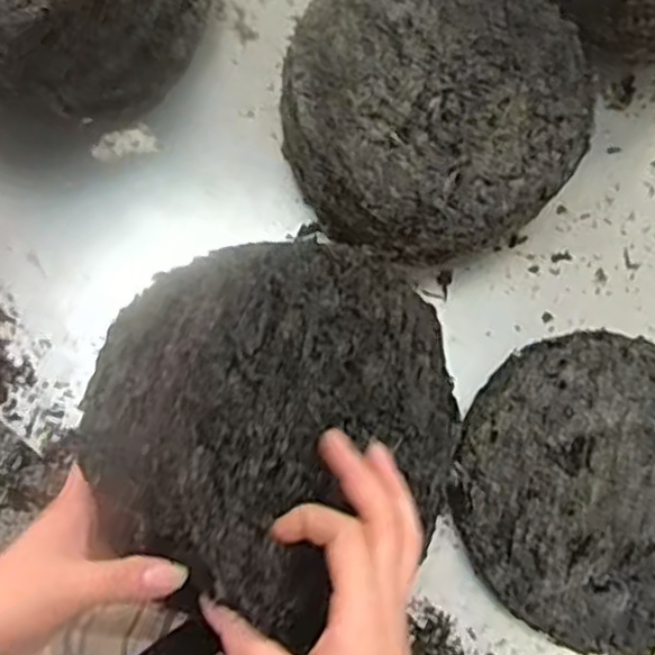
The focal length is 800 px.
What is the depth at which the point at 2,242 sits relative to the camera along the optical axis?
0.575m

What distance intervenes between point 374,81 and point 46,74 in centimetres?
21.0

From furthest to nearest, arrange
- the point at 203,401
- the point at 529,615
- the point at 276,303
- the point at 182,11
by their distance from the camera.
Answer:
the point at 182,11, the point at 529,615, the point at 276,303, the point at 203,401

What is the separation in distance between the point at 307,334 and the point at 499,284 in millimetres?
221

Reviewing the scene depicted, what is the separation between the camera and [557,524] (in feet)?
1.665

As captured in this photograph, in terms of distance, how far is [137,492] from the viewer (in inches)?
14.57

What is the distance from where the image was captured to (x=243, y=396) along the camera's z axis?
372 millimetres

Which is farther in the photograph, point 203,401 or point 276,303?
point 276,303

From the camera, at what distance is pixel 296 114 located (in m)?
0.513

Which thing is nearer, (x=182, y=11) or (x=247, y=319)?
(x=247, y=319)

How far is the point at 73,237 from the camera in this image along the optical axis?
1.913ft

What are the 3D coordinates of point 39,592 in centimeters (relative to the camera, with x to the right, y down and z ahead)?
(-13.1, 12.1, 36.7)

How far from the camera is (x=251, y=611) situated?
356 mm

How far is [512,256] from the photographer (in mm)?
585

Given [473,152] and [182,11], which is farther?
[182,11]

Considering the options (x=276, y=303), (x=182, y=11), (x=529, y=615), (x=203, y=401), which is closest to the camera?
(x=203, y=401)

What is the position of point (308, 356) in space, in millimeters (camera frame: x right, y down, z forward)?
(-10, 15, 407)

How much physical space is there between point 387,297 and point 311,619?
0.573 ft

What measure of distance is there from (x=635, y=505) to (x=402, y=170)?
0.263 metres

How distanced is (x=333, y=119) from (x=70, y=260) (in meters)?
0.217

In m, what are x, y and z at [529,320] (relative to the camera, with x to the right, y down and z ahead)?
(0.146, -0.005, 0.572)

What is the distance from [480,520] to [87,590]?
0.251 meters

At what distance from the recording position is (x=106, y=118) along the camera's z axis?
60.4 centimetres
